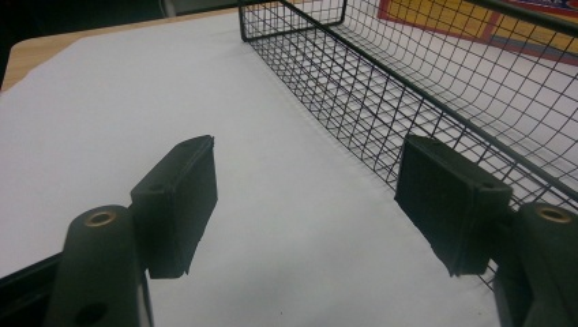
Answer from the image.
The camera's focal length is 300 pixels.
**What's the distance from my viewpoint to the wooden desk located at [32, 55]? Use cm. Leave out the unit.**
35.6

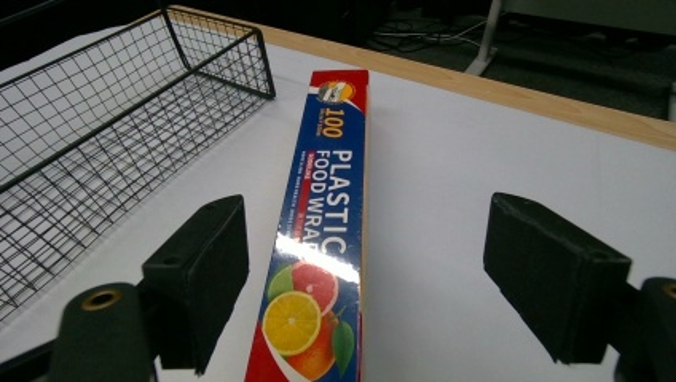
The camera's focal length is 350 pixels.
**What's the distance from my viewpoint to the box located at [324, 222]? Use cm. Leave out the unit.**
20.5

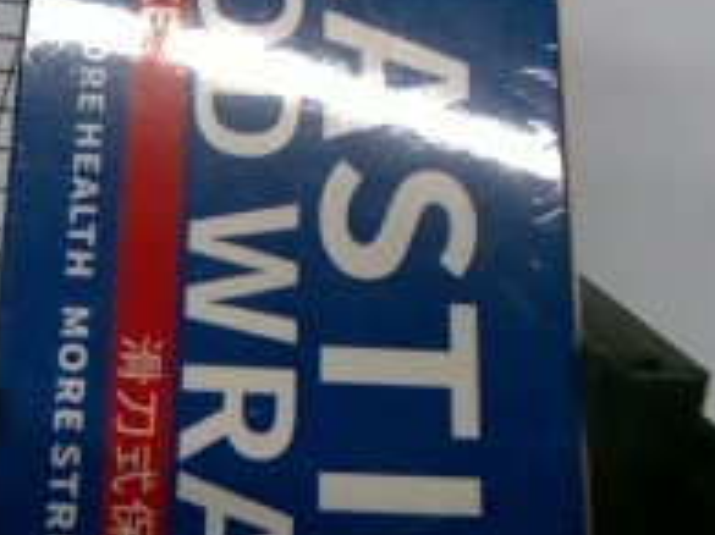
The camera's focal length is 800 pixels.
**What's the distance from my viewpoint to the plastic wrap box located at [295, 258]? Use cm. Leave out the unit.**
6.3

